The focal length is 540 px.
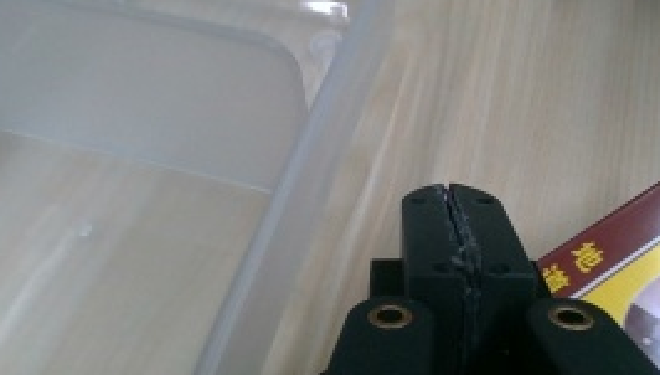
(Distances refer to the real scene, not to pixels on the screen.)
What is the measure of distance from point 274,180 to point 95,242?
0.175 feet

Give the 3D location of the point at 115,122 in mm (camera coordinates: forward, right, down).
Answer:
(160, -59, -18)

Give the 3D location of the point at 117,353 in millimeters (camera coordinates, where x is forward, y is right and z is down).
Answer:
(144, -53, 43)

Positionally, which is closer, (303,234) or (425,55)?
(303,234)

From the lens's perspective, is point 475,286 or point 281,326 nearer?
point 475,286

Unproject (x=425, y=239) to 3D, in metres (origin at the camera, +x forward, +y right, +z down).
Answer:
(0.085, 0.015, 0.008)

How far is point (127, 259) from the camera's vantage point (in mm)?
158

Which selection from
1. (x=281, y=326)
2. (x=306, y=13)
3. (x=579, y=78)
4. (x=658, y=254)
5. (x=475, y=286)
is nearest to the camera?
(x=475, y=286)

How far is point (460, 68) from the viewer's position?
182 mm

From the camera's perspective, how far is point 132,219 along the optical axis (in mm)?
165

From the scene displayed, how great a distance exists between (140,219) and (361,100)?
3.00 inches

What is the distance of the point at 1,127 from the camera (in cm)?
18.8

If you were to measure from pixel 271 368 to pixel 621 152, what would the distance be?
120mm

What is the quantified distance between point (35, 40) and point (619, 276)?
0.15 m

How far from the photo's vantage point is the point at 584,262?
0.376 ft

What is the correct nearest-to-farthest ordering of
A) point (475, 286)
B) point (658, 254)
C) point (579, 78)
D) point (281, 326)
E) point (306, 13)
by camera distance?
point (475, 286)
point (658, 254)
point (281, 326)
point (579, 78)
point (306, 13)

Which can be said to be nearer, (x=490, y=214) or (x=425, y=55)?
(x=490, y=214)

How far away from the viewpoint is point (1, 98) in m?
0.17

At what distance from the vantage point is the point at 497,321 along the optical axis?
74 mm

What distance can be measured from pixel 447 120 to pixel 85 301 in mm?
117

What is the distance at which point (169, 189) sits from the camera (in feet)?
0.55

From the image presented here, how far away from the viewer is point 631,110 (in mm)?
165
